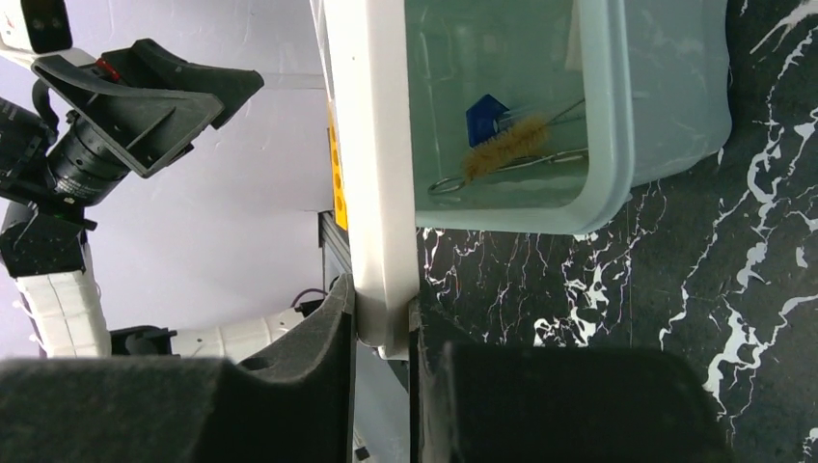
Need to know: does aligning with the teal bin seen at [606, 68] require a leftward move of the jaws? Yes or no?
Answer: no
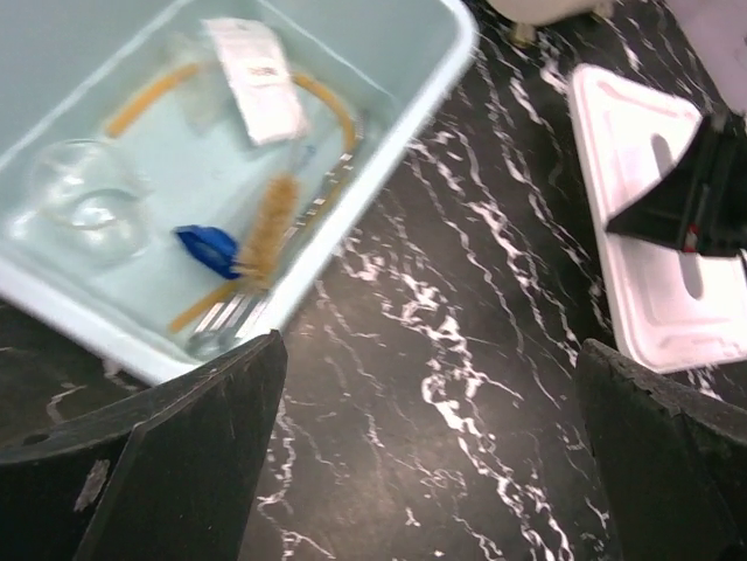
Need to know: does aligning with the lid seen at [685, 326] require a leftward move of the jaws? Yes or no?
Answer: no
